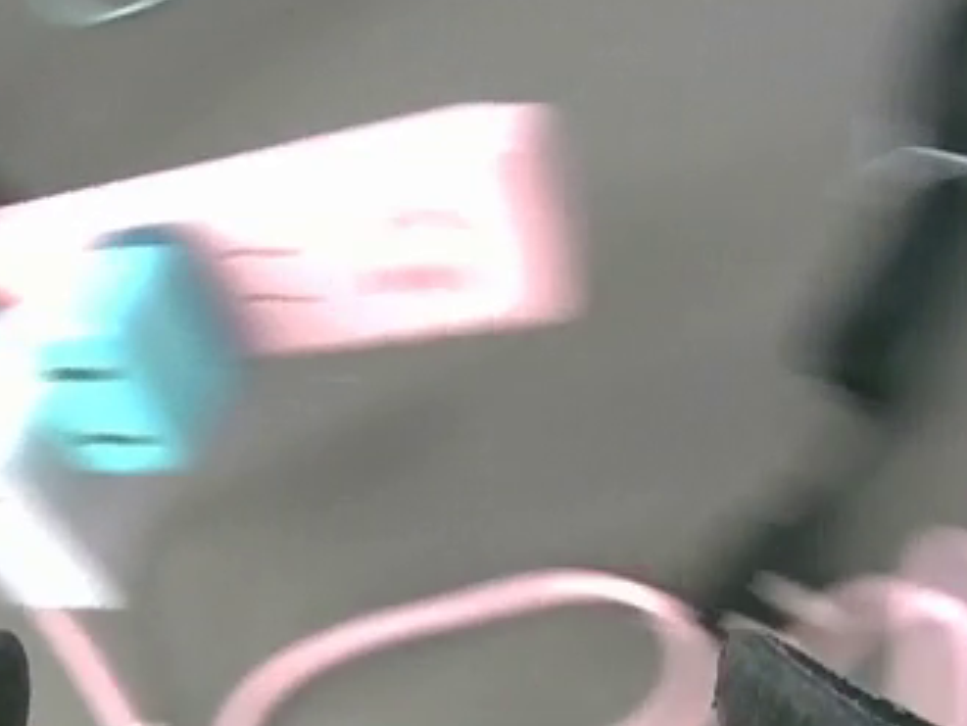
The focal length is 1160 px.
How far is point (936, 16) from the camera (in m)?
0.374
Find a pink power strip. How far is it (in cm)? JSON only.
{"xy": [415, 227], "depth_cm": 25.6}
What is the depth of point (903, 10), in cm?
38.0
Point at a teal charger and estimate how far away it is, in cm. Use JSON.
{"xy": [142, 374], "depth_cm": 24.7}
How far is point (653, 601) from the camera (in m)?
0.347
